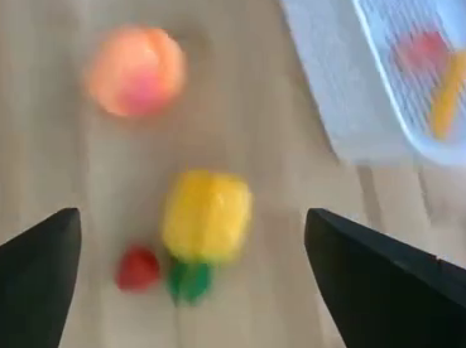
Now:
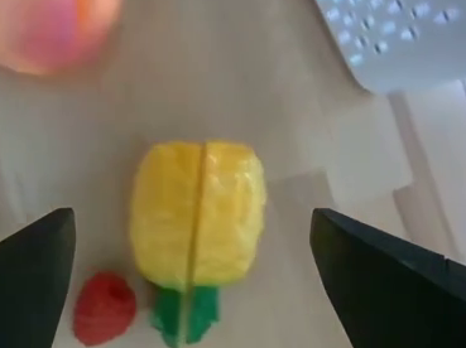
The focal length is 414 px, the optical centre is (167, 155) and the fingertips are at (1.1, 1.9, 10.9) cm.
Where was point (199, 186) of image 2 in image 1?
[209, 200]
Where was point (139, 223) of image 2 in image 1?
[168, 217]
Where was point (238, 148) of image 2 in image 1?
[237, 180]
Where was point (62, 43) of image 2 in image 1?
[144, 102]
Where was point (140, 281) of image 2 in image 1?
[163, 253]
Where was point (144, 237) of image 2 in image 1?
[171, 226]
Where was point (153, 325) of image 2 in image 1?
[166, 285]
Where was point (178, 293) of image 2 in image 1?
[187, 264]
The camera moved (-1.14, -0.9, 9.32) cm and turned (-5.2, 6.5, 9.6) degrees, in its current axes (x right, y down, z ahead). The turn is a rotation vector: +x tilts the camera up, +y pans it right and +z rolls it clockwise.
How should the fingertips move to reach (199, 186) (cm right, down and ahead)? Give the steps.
In image 1: (209, 200)
Lens distortion: small
With the camera's turn undone = (209, 200) rotated by (5.2, -6.5, -9.6) degrees = (166, 159)
Shift in x = 166 - 199 = -33 px
Pixels from centre = 166 - 167 = -1 px
Depth = (focal length * move right - pixels from centre * move ahead) / shift = (414 * (-1.14) - (-1) * 9.32) / (-33) = (-471.96 - (-9.32)) / (-33) = -462.64 / (-33) = 14.0 cm
Right of the camera = (x - centre x) * depth / focal length = (199 - 167) * 14.0 / 414 = 1.1 cm
Down from the camera = (y - centre y) * depth / focal length = (186 - 155) * 14.0 / 414 = 1.0 cm
Offset = (right, down, depth) - fingertips = (1.1, 1.0, 14.0) - (1.1, 1.9, 10.9) = (0.0, -0.9, 3.1) cm
Would the fingertips close on that exact spot? no
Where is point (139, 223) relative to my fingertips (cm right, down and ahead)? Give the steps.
In image 1: (168, 217)
Lens distortion: small
With the camera's turn undone = (168, 217) rotated by (5.2, -6.5, -9.6) degrees = (128, 182)
Shift in y = 182 - 223 = -41 px
Pixels from centre = 182 - 155 = 27 px
Depth = (focal length * move down - pixels from centre * move ahead) / shift = (414 * (-0.9) - 27 * 9.32) / (-41) = (-372.6 - 251.64) / (-41) = -624.24 / (-41) = 15.2 cm
Right of the camera = (x - centre x) * depth / focal length = (139 - 167) * 15.2 / 414 = -1.0 cm
Down from the camera = (y - centre y) * depth / focal length = (223 - 155) * 15.2 / 414 = 2.5 cm
Offset = (right, down, depth) - fingertips = (-1.0, 2.5, 15.2) - (1.1, 1.9, 10.9) = (-2.1, 0.6, 4.3) cm
Would the fingertips close on that exact spot? no
